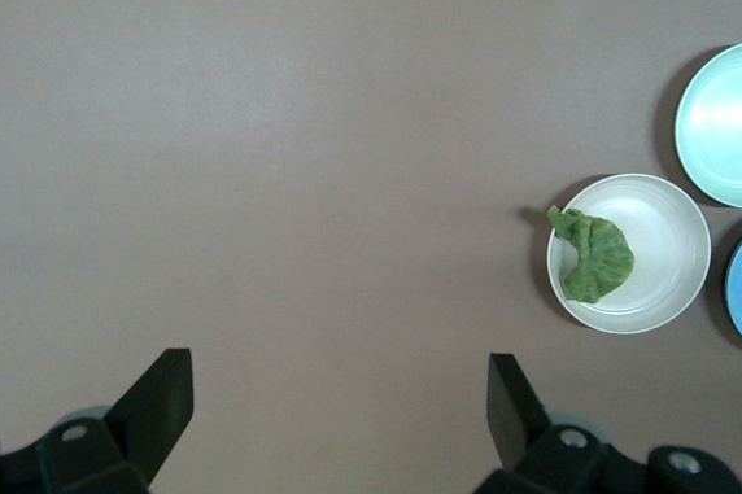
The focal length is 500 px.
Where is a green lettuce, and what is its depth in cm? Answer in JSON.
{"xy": [606, 257], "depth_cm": 61.9}
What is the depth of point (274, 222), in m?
0.628
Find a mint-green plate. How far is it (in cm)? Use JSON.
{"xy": [729, 112], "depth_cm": 60.1}
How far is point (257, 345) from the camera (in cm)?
64.4
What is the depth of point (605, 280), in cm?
62.0
